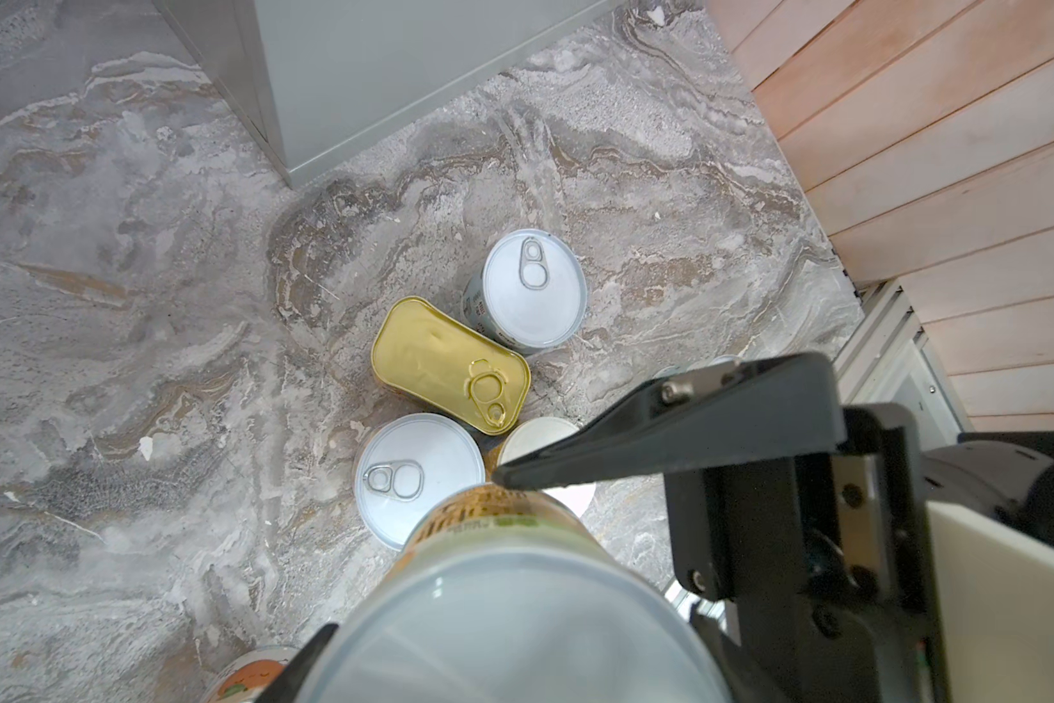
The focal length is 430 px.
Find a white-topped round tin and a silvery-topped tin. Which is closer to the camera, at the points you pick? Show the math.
White-topped round tin: pixel (533, 293), depth ~ 28.6 cm
Silvery-topped tin: pixel (416, 472), depth ~ 25.1 cm
Depths: 25.1 < 28.6
Closer: silvery-topped tin
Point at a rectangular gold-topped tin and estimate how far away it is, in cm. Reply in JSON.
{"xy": [443, 362], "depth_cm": 27.3}
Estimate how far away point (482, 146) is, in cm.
34.6
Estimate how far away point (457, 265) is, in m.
0.331
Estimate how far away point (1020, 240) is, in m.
0.445
